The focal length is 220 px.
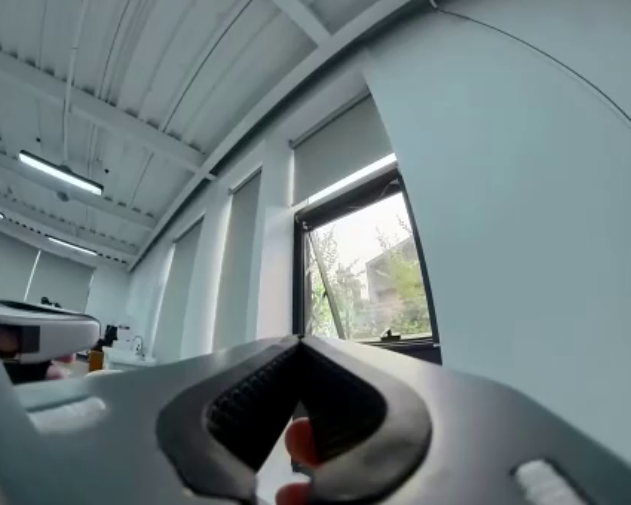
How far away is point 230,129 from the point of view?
1837 millimetres

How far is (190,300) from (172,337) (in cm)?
95.5

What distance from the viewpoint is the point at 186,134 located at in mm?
1844

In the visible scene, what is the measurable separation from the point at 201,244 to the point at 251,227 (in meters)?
0.653

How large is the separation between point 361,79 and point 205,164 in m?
1.636

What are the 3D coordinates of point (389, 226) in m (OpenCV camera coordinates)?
(0.406, -0.137, 1.202)

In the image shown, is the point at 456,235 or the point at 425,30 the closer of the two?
the point at 456,235

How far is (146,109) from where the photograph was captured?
58.74 inches

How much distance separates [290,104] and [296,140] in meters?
0.284

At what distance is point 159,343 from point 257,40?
343.7 centimetres

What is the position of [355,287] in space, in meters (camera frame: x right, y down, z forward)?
(0.239, 0.210, 1.345)

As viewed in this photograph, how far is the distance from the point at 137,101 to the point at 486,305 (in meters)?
2.647

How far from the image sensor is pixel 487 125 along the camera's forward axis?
1.864 feet

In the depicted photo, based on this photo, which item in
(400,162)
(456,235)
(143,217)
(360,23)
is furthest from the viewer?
(143,217)

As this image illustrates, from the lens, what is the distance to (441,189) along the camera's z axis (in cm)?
63.4

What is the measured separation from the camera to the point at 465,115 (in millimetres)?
625

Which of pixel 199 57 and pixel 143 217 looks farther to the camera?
pixel 143 217

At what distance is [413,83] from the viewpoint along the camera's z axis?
80.3 cm

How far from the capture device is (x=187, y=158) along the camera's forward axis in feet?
6.406

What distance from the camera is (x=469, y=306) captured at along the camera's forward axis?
50.9 cm

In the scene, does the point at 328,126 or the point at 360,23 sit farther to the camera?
the point at 328,126

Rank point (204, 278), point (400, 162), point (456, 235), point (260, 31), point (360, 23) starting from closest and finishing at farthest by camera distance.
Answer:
1. point (456, 235)
2. point (400, 162)
3. point (360, 23)
4. point (260, 31)
5. point (204, 278)

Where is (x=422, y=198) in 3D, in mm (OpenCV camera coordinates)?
(340, -165, 668)
